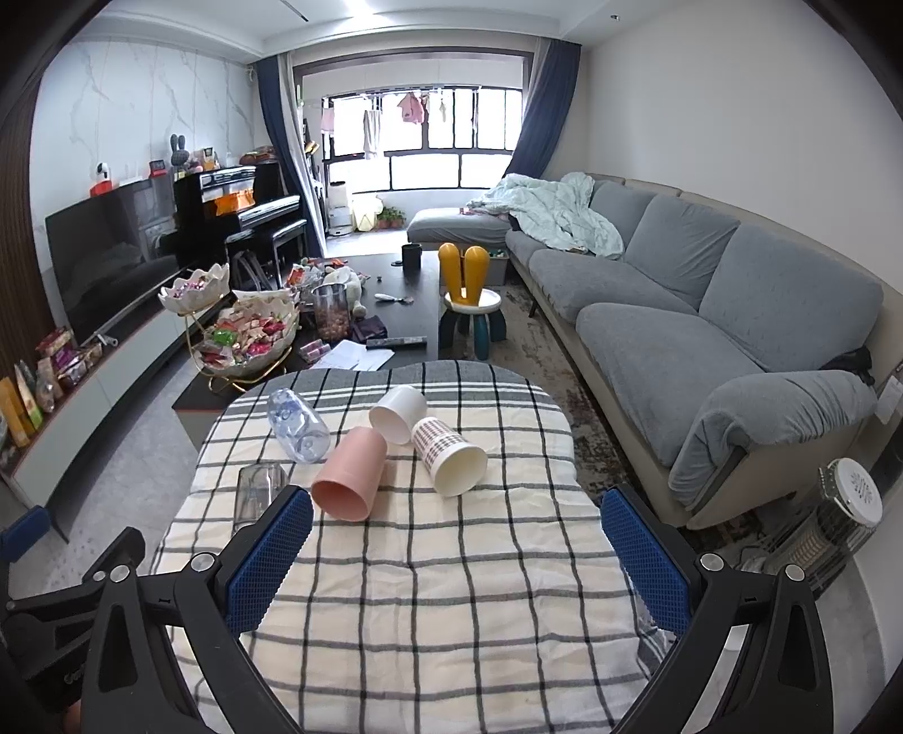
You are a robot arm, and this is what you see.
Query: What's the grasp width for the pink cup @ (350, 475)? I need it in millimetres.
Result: 66 millimeters
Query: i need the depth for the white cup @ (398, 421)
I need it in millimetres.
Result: 452 millimeters
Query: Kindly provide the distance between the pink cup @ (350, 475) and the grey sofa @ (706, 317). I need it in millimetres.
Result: 1430 millimeters
